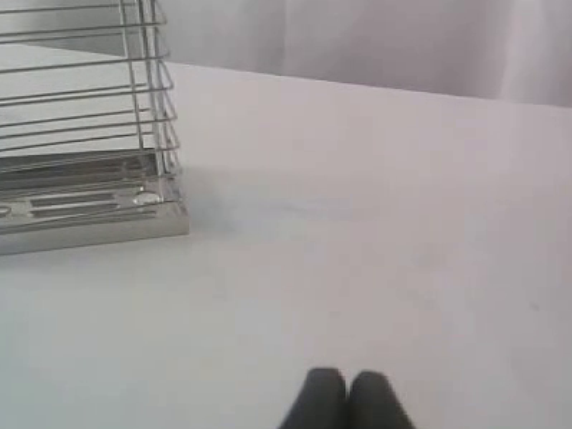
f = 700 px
Prompt: How far off is point (288, 125) from whoever took this picture (cm)? Roughly is fine. Number only.
Response: 62

Prompt: How far off is point (447, 402) from whoever took this picture (cm)? Roughly is fine. Number only.
Response: 34

Prompt: How far off is point (126, 342) from whoever took this picture (cm)? Roughly is fine. Number only.
Response: 37

